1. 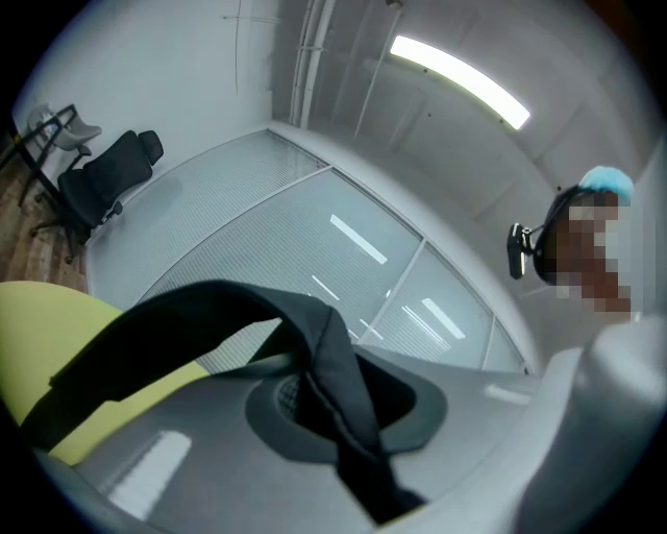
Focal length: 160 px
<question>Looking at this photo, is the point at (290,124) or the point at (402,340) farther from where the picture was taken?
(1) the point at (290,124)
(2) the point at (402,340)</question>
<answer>(1) the point at (290,124)</answer>
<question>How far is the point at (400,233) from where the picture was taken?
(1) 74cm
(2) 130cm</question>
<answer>(2) 130cm</answer>
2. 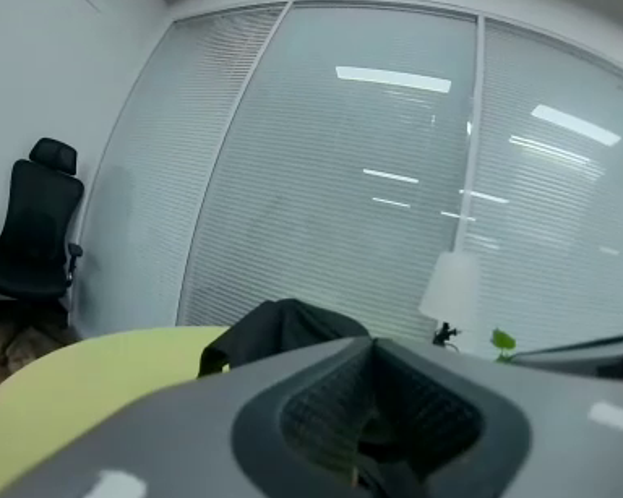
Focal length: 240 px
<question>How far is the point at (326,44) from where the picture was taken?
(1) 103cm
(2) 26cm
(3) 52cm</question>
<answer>(1) 103cm</answer>
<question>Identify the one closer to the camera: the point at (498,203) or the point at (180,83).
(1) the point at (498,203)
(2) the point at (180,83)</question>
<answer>(1) the point at (498,203)</answer>
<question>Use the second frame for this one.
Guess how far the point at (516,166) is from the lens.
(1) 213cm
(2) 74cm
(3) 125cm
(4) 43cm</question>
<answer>(2) 74cm</answer>
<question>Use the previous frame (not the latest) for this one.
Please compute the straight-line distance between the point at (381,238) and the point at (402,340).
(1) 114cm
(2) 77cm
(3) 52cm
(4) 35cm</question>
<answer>(2) 77cm</answer>
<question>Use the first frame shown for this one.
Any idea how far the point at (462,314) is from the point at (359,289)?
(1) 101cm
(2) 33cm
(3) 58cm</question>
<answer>(1) 101cm</answer>
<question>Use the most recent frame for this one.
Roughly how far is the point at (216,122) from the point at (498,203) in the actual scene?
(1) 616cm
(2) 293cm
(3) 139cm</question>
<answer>(3) 139cm</answer>
